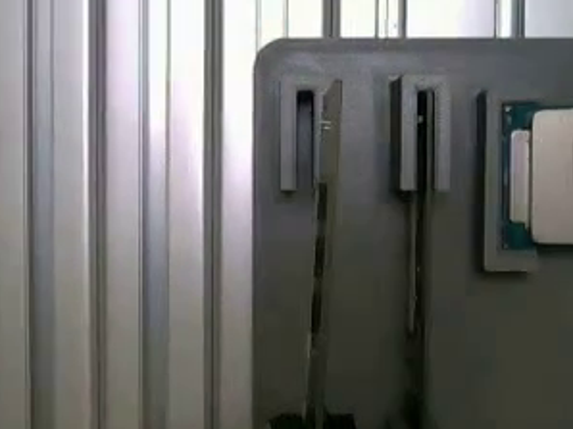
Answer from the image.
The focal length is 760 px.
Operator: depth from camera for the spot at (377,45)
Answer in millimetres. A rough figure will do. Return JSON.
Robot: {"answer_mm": 251}
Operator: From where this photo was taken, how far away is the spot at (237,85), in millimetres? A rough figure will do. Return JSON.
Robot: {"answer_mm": 256}
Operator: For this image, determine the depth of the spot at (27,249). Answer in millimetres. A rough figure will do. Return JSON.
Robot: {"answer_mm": 259}
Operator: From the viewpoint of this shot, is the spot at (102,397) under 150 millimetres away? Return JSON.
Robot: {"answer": false}
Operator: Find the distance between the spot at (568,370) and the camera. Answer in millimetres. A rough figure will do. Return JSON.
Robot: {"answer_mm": 255}
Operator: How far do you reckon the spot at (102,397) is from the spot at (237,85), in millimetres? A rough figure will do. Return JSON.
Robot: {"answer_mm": 117}
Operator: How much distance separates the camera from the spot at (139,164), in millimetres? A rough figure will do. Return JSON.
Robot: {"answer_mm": 258}
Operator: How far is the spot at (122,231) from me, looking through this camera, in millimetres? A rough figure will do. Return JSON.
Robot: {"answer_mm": 258}
